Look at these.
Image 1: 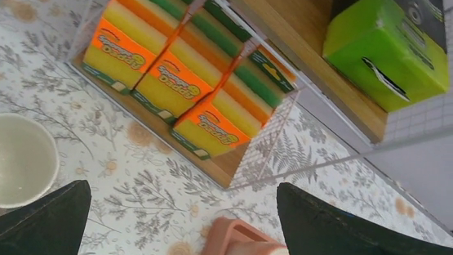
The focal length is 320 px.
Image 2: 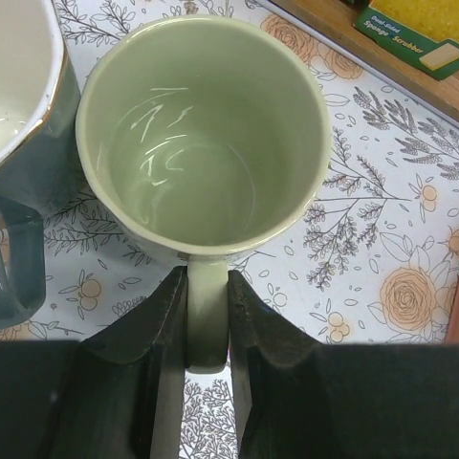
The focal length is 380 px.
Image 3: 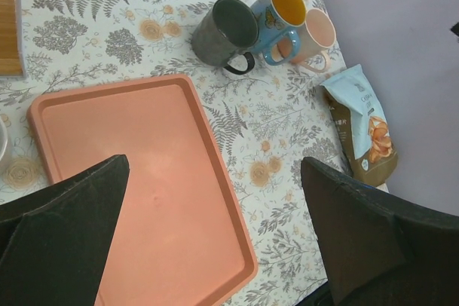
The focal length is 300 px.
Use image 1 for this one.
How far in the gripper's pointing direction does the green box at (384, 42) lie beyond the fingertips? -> 0.146 m.
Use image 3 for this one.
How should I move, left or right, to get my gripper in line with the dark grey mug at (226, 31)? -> Right.
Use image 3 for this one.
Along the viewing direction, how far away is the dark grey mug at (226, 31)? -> 0.478 m.
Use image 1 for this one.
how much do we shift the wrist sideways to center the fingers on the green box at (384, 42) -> Right by 0.158 m.
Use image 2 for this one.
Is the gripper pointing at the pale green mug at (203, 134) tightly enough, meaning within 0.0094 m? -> No.
